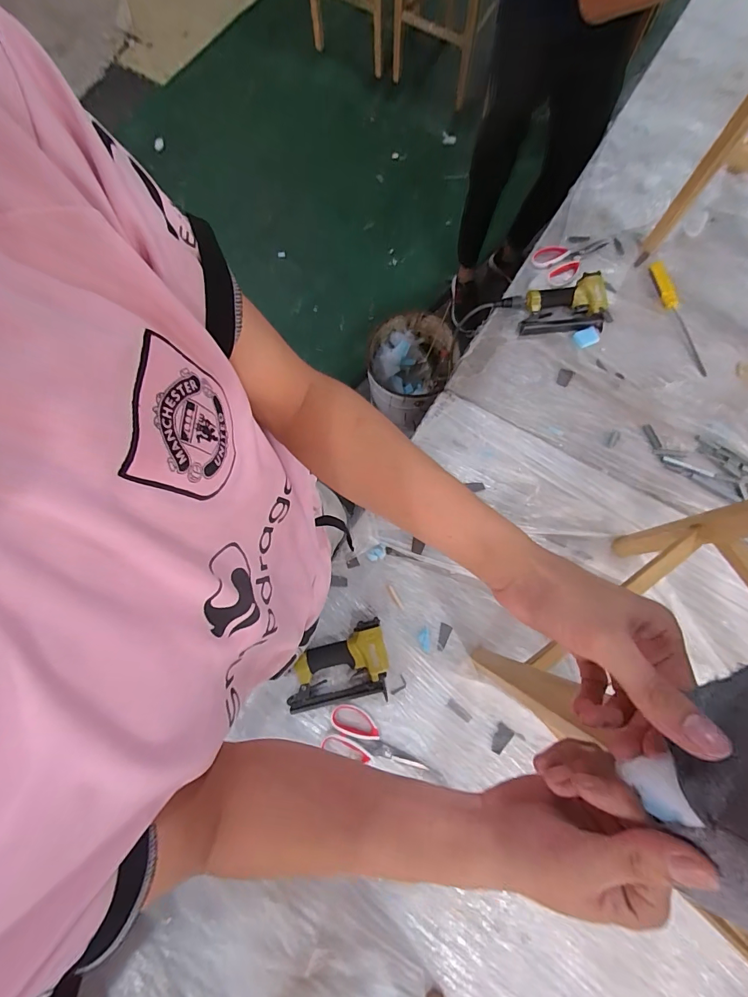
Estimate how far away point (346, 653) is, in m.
0.74
